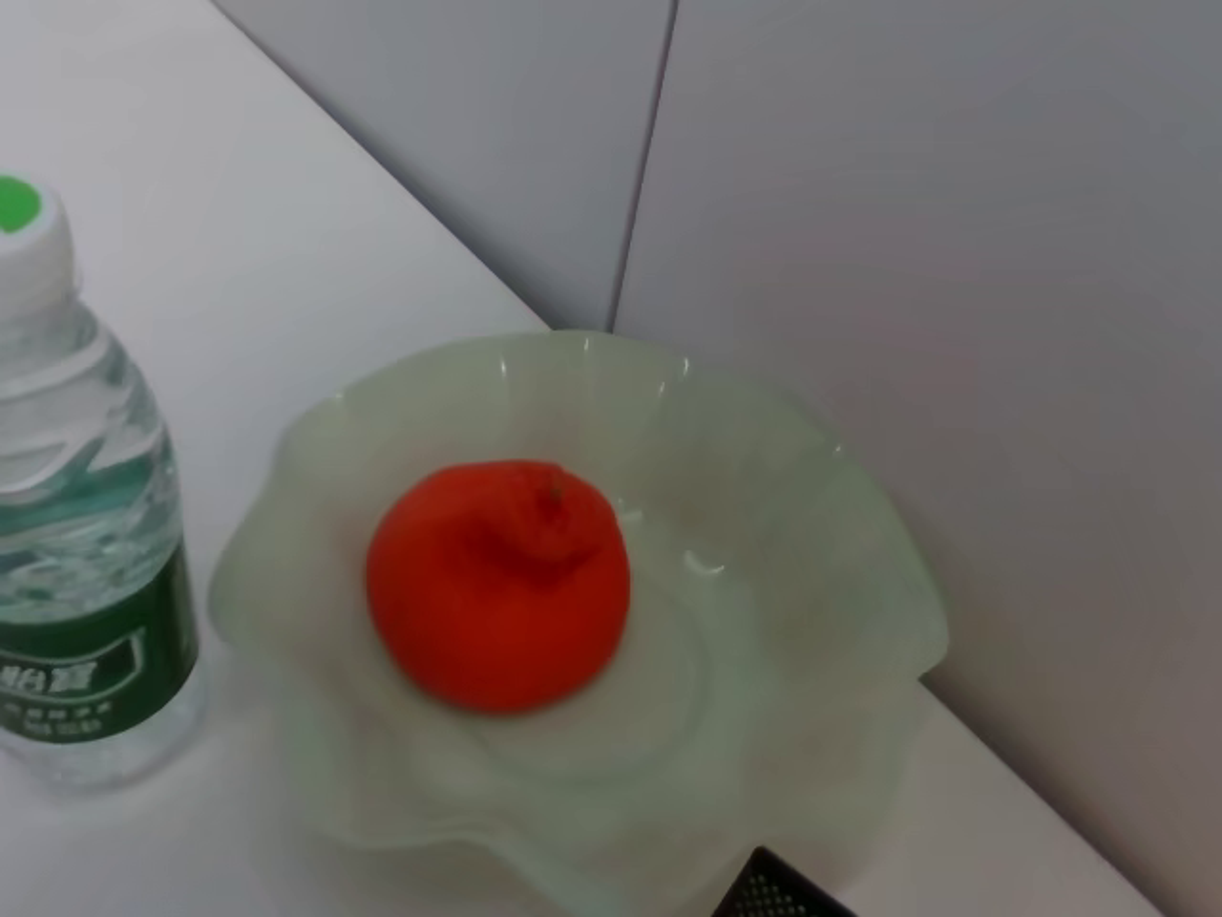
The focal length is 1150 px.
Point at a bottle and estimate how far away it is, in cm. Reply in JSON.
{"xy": [77, 554], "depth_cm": 26.5}
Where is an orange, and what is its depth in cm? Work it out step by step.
Pixel: (501, 583)
Endpoints: (368, 606), (629, 569)
Apparent size = √((629 − 368)² + (606 − 569)²) = 264 px
Physical size ≈ 8.4 cm
Depth = focal length × physical size / apparent size = 1150 × 8.4 / 264 = 36.6 cm
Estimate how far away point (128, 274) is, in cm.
49.6
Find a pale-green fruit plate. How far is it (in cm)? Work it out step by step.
Pixel: (802, 575)
Endpoints: (253, 507), (909, 738)
Apparent size = √((909 − 253)² + (738 − 507)²) = 695 px
Physical size ≈ 22.5 cm
Depth = focal length × physical size / apparent size = 1150 × 22.5 / 695 = 37.2 cm
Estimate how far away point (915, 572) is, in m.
0.376
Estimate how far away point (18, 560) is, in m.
0.261
